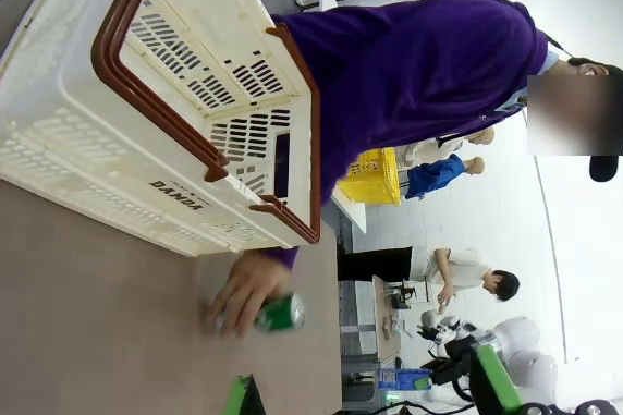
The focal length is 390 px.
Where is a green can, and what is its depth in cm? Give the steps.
Position in the image: (281, 313)
Edges: (276, 298), (281, 330)
Apparent span = √((281 − 276)² + (330 − 298)²) = 32 px
True span ≈ 4.4 cm
Depth = focal length × true span ÷ apparent span = 390 × 4.4 ÷ 32 = 53.6 cm
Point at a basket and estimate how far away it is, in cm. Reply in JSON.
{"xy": [160, 105], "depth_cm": 19.2}
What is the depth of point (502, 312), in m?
3.197
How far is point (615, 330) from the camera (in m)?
2.824
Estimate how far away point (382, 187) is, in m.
1.353
